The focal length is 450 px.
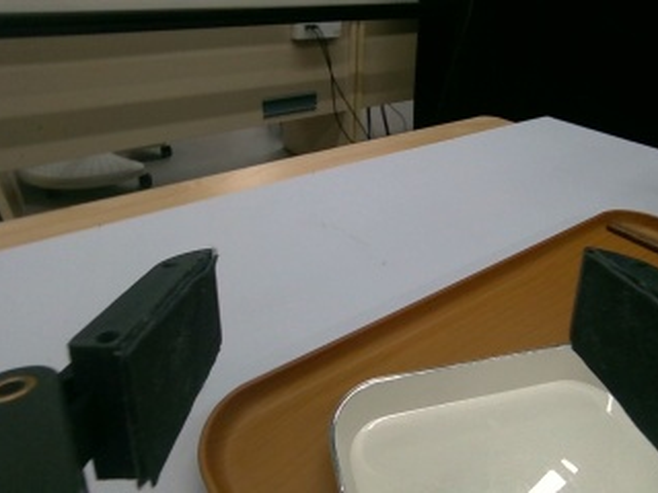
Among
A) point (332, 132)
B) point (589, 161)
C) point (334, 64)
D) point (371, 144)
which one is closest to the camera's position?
point (589, 161)

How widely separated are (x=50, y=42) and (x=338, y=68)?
84.1 cm

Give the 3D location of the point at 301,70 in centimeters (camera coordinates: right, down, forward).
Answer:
(-9.0, -58.3, 147.4)

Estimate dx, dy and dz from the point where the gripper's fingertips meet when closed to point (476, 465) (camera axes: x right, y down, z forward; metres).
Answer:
(0.046, 0.085, 0.071)

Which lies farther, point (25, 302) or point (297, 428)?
point (25, 302)

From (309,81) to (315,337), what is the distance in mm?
1398

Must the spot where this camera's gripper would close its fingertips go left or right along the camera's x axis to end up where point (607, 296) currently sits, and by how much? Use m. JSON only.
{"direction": "right", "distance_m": 0.039}

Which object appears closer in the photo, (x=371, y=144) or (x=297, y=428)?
(x=297, y=428)

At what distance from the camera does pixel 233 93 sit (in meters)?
1.39

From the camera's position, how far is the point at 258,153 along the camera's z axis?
2.17 metres

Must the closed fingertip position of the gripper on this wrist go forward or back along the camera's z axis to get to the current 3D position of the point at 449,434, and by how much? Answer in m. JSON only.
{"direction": "forward", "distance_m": 0.083}

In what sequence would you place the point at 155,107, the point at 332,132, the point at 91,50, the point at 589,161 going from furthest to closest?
the point at 332,132
the point at 155,107
the point at 91,50
the point at 589,161

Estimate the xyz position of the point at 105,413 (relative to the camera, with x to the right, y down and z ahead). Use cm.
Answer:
(-3.1, 2.4, 6.4)

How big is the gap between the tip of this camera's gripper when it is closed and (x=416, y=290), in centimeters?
18.4

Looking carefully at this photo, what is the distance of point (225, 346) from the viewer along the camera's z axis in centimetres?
24.7

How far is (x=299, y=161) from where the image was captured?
20.70 inches

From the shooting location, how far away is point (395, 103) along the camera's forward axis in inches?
68.03

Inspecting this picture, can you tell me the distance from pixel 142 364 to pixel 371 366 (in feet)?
0.59

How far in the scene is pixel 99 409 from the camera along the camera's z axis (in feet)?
0.21

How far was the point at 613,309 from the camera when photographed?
8.2 centimetres

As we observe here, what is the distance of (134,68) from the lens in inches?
47.94

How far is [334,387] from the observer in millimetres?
220

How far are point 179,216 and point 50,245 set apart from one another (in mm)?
94

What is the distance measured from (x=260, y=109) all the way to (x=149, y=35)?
38.7cm

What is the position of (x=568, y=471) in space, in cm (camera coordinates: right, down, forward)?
(10.0, 9.4, 18.0)

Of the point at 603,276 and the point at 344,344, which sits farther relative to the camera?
the point at 344,344

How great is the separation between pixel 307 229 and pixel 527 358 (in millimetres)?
199
